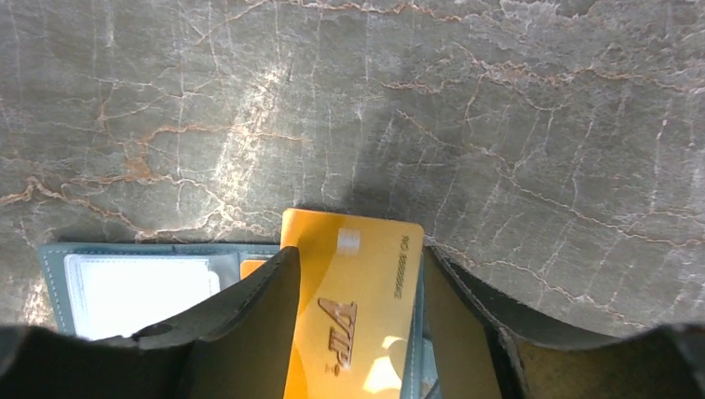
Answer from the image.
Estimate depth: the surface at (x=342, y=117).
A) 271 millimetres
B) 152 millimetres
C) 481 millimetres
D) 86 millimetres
B)
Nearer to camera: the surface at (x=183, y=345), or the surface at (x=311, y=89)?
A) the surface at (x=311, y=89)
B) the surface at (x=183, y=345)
B)
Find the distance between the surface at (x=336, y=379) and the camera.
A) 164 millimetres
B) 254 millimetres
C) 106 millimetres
A)
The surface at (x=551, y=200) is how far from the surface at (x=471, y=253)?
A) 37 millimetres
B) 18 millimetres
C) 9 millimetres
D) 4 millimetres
A)
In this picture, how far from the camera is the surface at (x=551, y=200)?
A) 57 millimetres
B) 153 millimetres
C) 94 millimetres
B)
